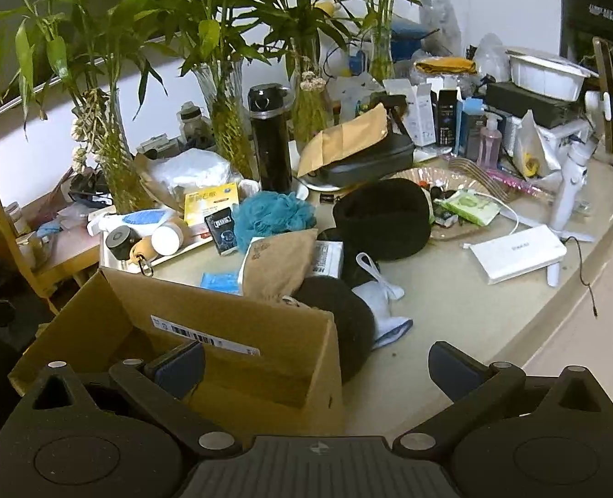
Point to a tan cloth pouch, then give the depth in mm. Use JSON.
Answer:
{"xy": [280, 264], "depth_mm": 417}

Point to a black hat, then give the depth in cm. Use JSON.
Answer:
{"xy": [385, 218], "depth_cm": 46.2}

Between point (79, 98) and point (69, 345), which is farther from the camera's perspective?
point (79, 98)

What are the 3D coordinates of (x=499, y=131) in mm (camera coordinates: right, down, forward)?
(457, -287, 691)

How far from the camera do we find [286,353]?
0.887 ft

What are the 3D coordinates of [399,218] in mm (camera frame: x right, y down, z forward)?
(127, -43, 461)

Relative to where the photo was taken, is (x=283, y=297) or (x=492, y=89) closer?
(x=283, y=297)

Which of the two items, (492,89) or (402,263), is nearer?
(402,263)

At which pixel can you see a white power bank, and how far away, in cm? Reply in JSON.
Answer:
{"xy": [518, 252], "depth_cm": 45.8}

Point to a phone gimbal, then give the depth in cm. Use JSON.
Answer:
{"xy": [570, 181], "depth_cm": 41.3}

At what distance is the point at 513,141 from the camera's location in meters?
0.669

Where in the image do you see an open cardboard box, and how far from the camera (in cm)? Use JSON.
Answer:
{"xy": [241, 355], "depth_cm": 29.3}

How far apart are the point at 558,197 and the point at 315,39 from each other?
0.615 meters

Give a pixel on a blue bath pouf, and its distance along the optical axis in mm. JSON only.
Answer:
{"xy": [273, 213], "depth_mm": 507}

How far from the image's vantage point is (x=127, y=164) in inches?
24.44

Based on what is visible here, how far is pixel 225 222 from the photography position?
1.869 feet

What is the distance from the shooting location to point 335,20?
698mm

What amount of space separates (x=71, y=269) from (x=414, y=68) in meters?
1.146

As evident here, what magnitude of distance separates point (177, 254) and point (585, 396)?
1.920 feet

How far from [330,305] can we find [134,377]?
0.287 metres

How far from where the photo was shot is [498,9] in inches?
39.06

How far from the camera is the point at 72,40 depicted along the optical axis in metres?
0.414

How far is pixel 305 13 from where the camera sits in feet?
2.078
